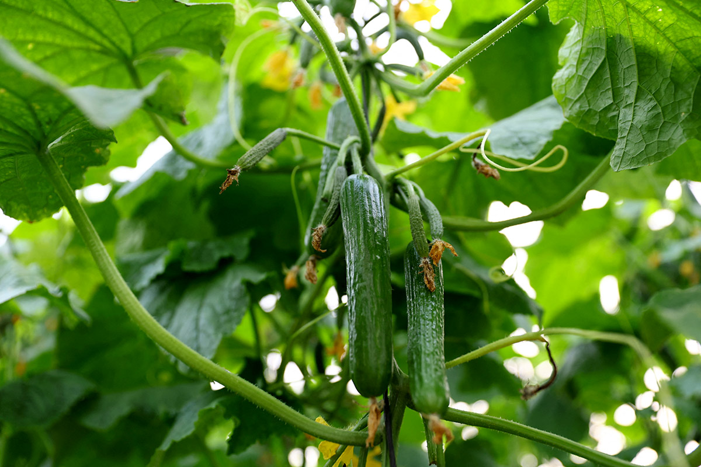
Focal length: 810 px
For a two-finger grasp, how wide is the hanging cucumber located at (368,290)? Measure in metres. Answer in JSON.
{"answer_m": 0.025}
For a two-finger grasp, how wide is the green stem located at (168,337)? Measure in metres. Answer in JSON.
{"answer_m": 0.009}
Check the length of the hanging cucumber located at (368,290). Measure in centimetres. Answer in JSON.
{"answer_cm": 15.4}
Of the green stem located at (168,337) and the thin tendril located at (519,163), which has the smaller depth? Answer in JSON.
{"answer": "green stem"}
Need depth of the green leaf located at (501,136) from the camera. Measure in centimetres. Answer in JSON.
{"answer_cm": 65.5}
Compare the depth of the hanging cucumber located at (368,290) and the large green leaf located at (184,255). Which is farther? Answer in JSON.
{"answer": "large green leaf"}
